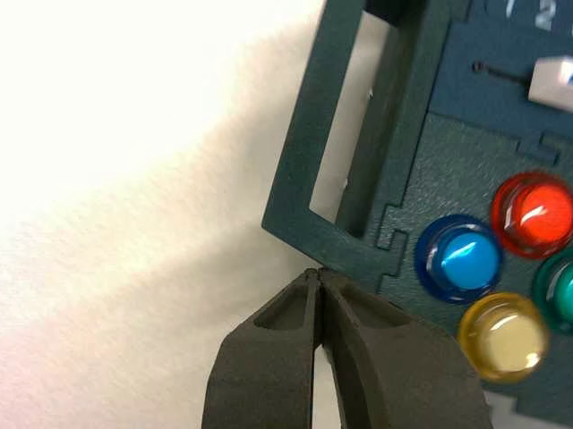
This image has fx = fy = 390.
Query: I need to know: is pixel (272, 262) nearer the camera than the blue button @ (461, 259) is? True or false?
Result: false
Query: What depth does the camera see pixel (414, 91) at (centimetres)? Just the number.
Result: 16.7
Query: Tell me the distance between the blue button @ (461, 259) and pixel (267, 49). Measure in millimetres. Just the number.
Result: 162
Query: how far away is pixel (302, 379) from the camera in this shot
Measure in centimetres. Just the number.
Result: 7.0
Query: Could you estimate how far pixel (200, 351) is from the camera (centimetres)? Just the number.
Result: 22.4
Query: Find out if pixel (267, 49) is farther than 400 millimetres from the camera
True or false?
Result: false
